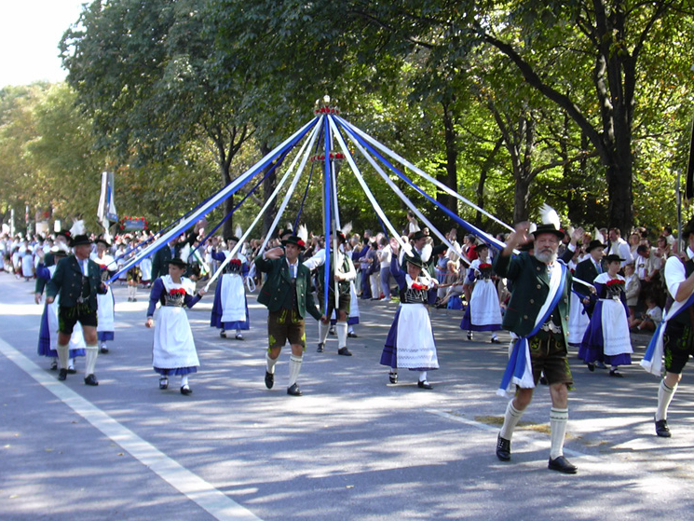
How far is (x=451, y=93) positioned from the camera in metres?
16.0

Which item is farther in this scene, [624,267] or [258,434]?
[624,267]

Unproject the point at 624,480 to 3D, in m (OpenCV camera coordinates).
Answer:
(2.01, 1.59, 6.33)

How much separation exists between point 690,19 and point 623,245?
6.02 metres

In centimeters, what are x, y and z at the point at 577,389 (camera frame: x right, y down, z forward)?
(275, 154, 1045)

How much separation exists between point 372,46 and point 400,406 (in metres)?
10.1

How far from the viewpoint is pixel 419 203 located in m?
33.9

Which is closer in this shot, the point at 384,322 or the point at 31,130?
the point at 384,322

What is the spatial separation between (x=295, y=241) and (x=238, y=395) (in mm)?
1836

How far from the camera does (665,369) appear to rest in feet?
26.1

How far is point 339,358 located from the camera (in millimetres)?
12769

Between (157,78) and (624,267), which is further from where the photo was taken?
(157,78)

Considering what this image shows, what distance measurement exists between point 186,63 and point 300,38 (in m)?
11.5

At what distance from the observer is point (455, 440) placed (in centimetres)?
756

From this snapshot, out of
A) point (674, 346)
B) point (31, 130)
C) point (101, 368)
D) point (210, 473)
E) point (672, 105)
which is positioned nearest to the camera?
point (210, 473)

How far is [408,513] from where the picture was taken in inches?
219

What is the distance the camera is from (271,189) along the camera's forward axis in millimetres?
30612

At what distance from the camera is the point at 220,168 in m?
38.6

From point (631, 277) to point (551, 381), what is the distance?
10.5m

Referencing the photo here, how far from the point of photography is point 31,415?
8.67 m

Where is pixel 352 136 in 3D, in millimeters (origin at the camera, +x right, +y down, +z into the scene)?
(71, -1570, 11067)

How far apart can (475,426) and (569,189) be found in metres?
24.6

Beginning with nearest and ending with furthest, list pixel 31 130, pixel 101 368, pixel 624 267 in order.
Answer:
pixel 101 368 < pixel 624 267 < pixel 31 130
